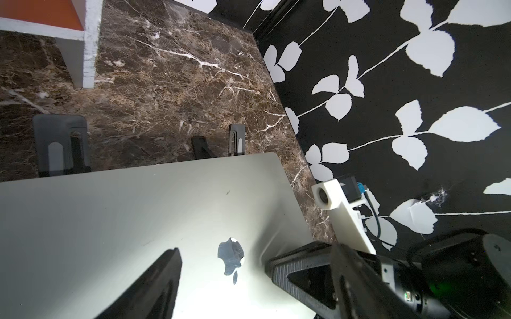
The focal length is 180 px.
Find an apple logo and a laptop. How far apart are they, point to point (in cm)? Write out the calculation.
Apple logo: at (231, 254), depth ~ 18.1 cm
Laptop: at (87, 227), depth ~ 12.6 cm
Offset in the image plane ~ 10.6 cm
Depth offset = 18.1 - 12.6 = 5.5 cm
Distance = sqrt(offset in the image plane**2 + depth offset**2) = sqrt(10.6**2 + 5.5**2) = 11.9 cm
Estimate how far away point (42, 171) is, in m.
0.130
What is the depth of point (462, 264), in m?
0.146
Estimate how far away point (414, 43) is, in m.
0.439
